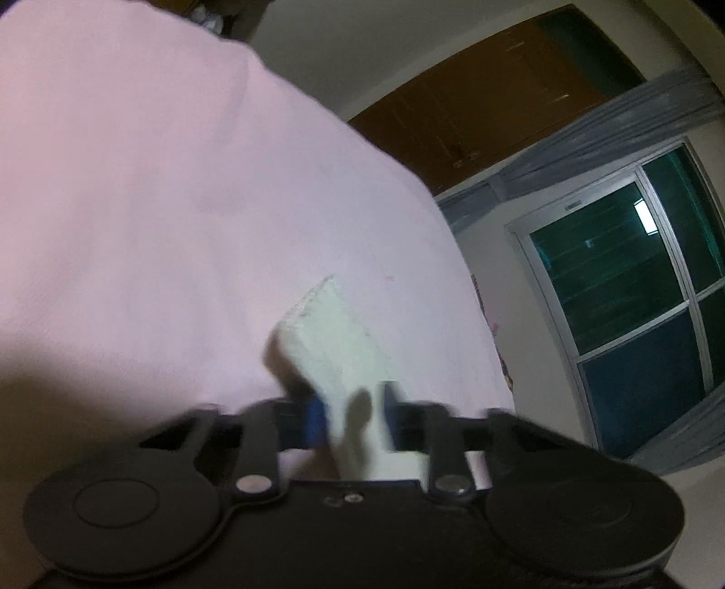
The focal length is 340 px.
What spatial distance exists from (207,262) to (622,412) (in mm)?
2249

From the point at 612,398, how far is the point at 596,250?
0.880m

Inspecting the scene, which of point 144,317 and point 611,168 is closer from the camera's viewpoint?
point 144,317

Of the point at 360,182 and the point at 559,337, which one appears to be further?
the point at 559,337

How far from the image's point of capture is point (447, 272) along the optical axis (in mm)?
418

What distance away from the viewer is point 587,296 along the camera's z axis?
1.599 metres

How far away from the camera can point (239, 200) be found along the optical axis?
0.154 m

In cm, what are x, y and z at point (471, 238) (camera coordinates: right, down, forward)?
(66.0, -41.0, 182.9)

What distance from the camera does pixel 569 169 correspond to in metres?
1.422

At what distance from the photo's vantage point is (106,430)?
8.1 cm

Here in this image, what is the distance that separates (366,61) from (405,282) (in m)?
2.100

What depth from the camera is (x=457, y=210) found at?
5.626 feet

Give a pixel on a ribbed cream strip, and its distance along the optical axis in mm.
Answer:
(333, 335), 171 mm

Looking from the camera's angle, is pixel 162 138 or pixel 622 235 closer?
pixel 162 138

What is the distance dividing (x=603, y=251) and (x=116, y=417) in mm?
2098

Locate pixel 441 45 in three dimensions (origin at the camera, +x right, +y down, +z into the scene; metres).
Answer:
(0.564, -1.749, 1.671)

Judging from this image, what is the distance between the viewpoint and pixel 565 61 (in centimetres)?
132.4

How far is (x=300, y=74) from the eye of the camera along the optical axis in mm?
1667
